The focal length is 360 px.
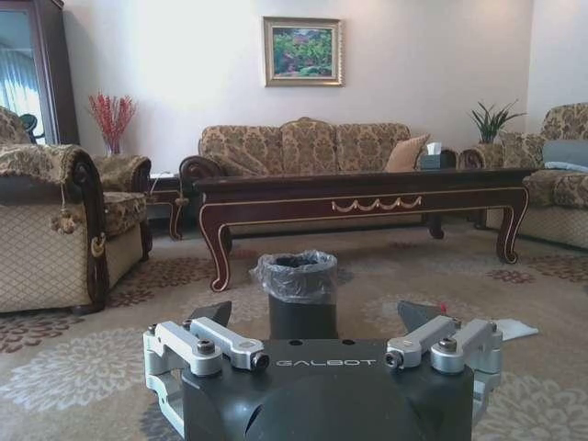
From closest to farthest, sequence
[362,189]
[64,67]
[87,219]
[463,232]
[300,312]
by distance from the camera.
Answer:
[300,312]
[87,219]
[362,189]
[463,232]
[64,67]

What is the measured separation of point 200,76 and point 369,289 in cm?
287.4

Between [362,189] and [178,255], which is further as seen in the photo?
[178,255]

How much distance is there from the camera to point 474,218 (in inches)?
115.72

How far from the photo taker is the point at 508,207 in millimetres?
1828

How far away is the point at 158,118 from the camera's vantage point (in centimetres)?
352.6

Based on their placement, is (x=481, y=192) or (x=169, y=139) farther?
(x=169, y=139)

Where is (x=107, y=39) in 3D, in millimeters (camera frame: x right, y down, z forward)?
(-1764, -1738, 3349)

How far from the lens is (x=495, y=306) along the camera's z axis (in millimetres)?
1394

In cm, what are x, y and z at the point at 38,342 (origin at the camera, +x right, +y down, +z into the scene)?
(-89.0, 40.2, 123.8)

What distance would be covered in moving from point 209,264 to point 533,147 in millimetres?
2465

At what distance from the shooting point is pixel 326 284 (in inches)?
42.18

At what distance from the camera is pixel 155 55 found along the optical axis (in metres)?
3.44

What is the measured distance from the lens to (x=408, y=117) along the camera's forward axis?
3.92 meters

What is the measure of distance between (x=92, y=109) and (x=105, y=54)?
1.727 ft

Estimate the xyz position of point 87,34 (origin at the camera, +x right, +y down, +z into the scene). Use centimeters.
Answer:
(-192.6, -177.4, 331.7)

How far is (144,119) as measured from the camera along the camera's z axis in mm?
3508

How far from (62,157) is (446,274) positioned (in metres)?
1.73

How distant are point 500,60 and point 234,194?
152.88 inches

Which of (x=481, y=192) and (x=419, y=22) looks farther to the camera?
(x=419, y=22)

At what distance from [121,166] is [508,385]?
2.11 m

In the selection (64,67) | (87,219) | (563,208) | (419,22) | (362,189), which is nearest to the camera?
(87,219)

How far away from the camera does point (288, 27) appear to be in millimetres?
3582
